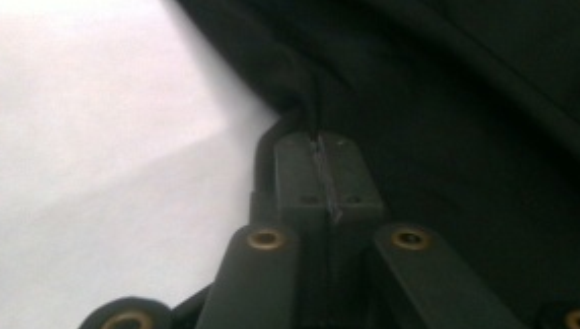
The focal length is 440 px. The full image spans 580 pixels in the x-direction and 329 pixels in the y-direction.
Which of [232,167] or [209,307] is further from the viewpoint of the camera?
[232,167]

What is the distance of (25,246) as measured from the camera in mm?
104

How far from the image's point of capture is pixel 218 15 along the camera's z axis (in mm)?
125

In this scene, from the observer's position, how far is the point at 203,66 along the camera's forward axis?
0.130 m

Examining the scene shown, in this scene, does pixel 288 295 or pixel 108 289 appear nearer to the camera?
pixel 288 295

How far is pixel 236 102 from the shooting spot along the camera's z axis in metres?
0.127

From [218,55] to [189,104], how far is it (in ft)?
0.053

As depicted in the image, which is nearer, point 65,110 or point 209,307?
point 209,307

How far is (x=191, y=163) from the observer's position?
119 mm

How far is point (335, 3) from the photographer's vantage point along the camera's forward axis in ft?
0.486

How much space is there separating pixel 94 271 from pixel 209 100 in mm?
55

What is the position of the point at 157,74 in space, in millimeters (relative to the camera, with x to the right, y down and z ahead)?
(-39, -26, 126)

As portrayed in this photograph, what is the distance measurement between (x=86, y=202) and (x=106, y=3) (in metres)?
0.062

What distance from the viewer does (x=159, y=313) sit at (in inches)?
2.39

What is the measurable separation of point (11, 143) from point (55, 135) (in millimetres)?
11

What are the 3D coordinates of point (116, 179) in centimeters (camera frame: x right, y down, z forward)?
(-4.5, 0.4, 11.3)

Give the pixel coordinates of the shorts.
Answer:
(489, 51)

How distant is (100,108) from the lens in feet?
0.389
